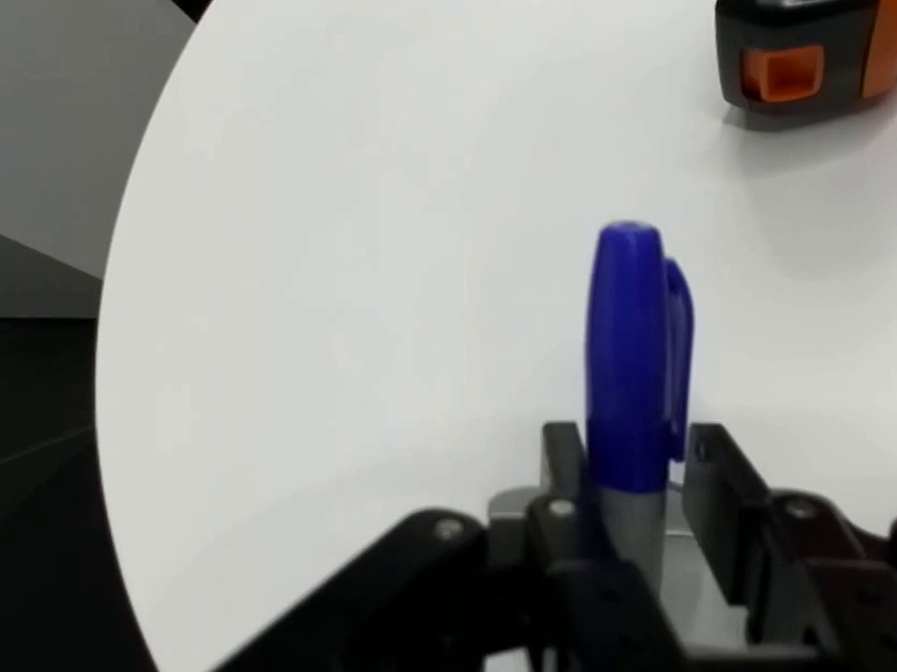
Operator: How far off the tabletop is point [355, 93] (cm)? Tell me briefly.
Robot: It's 0.0 cm up.
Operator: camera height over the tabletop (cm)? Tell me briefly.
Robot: It's 27.9 cm up.
